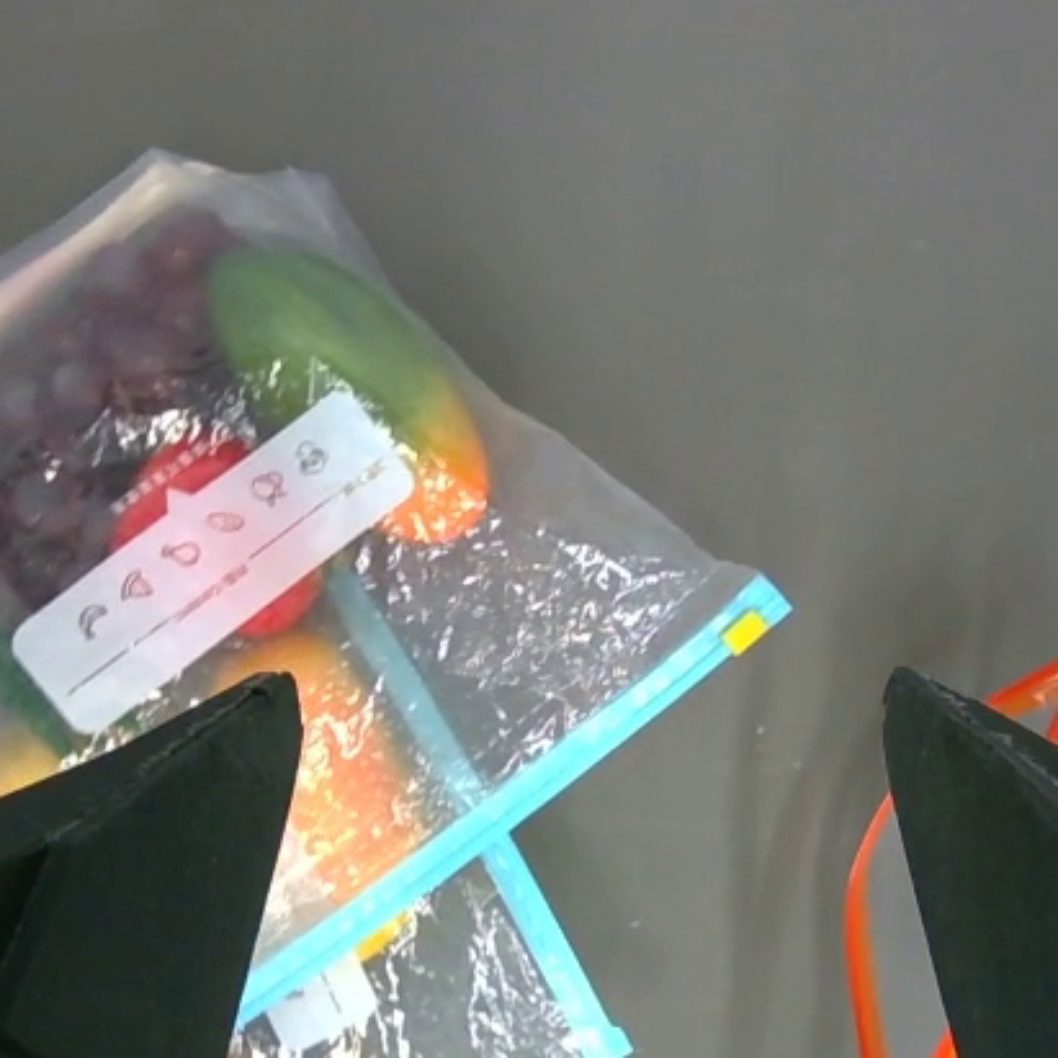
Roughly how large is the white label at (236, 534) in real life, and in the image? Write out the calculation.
Physical span ≈ 12.4 cm
Opposite edges: (39, 687), (377, 426)
Span in the image = √((377 - 39)² + (687 - 426)²) = 427 px
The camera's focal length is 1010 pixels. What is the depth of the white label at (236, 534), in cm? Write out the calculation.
Depth = focal length × physical span / span in the image = 1010 × 12.4 / 427 = 29.3 cm
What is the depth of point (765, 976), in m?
0.411
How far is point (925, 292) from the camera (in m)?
0.419
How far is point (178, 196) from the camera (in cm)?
32.7
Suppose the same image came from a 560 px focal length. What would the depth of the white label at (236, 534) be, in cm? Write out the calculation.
Depth = focal length × physical span / span in the image = 560 × 12.4 / 427 = 16.3 cm
